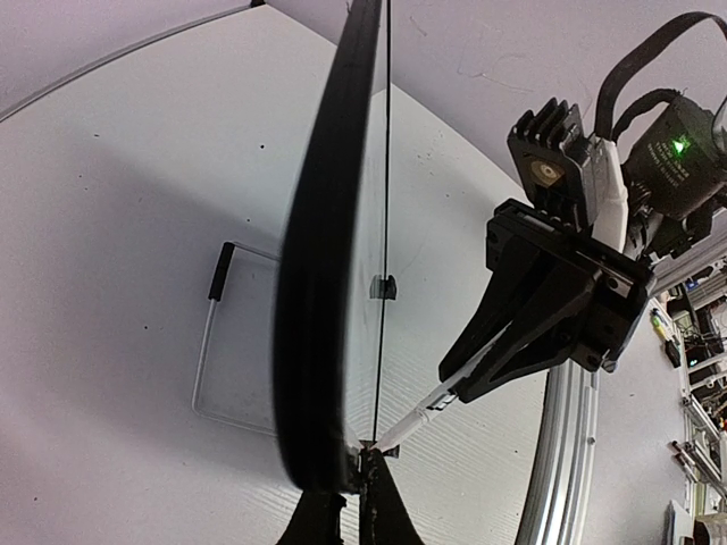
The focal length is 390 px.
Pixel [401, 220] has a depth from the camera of 0.467 meters.
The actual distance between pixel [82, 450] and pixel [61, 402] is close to 0.038 meters.
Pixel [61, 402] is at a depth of 0.213 meters.
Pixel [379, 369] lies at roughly 0.351 meters from the camera.
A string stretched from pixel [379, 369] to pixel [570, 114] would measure 0.283 meters.
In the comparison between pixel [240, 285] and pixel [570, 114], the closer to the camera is pixel [570, 114].
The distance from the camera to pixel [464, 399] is 0.170 meters.
